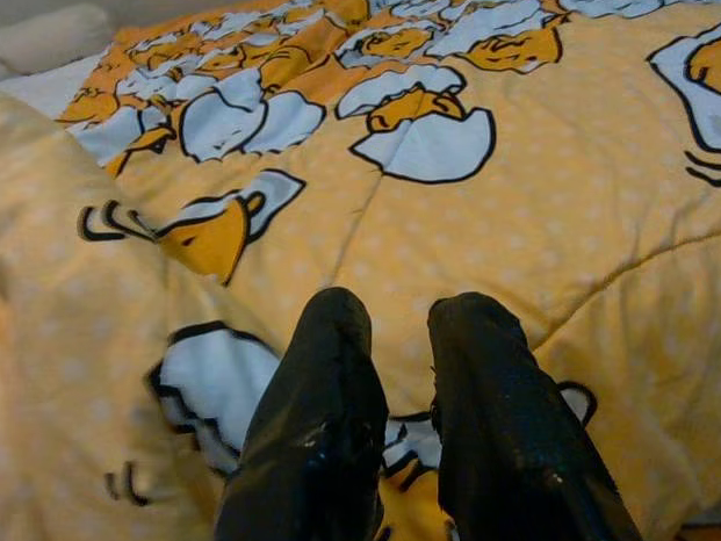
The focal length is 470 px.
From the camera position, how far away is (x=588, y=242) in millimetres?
312

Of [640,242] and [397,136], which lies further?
[397,136]

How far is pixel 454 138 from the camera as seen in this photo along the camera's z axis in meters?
0.418

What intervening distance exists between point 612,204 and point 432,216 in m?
0.124

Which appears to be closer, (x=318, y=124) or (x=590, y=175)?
(x=590, y=175)

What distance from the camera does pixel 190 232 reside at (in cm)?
37.9

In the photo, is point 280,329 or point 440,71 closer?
point 280,329

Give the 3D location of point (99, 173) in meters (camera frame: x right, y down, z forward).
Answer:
(-0.178, -0.066, 0.319)

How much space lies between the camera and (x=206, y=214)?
394 mm

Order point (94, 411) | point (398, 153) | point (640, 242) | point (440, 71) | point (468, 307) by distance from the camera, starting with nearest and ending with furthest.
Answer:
point (468, 307), point (94, 411), point (640, 242), point (398, 153), point (440, 71)

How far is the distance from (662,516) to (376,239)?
29.2cm

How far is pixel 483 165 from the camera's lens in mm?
382

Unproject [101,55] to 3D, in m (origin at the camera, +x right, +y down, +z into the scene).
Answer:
(-0.572, -0.476, 1.037)

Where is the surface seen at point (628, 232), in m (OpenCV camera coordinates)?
(0.178, -0.025, 0.312)

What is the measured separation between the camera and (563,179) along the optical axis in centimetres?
35.1

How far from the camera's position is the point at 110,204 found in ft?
0.956

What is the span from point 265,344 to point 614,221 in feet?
0.803

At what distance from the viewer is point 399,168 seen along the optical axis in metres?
0.397

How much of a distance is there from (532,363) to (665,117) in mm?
401

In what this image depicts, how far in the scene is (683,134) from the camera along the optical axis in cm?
36.2

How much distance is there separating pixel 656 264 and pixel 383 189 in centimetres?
19.8

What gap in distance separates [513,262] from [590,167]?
111 millimetres

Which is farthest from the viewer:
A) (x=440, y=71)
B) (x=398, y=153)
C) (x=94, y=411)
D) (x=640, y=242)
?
(x=440, y=71)
